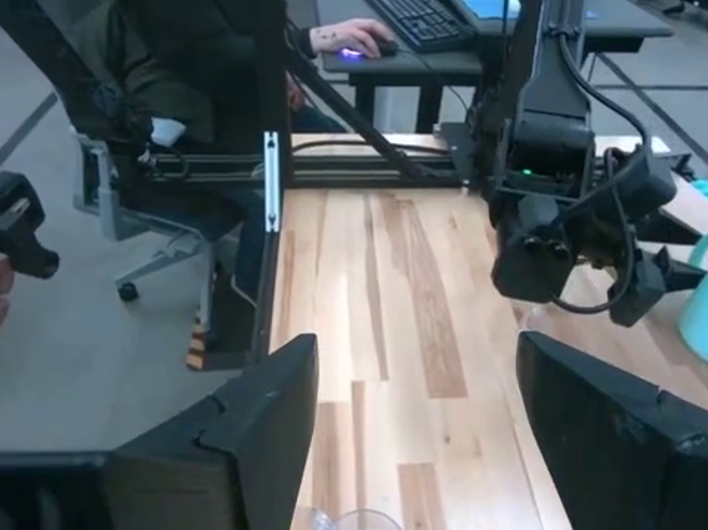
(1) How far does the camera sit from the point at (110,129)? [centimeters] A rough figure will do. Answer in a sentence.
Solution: The range from the camera to the point at (110,129) is 74 centimeters.
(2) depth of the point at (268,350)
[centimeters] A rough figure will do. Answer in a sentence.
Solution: Relative to the camera, the point at (268,350) sits at a depth of 59 centimeters.
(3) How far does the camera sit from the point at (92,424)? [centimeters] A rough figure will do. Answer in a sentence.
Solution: The depth of the point at (92,424) is 141 centimeters.
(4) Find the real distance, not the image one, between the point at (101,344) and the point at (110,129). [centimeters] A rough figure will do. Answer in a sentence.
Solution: The distance from the point at (101,344) to the point at (110,129) is 109 centimeters.
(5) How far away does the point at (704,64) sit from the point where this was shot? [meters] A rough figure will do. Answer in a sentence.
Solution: Along the camera's viewing axis, the point at (704,64) is 3.53 meters out.
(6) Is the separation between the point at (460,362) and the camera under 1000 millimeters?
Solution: Yes
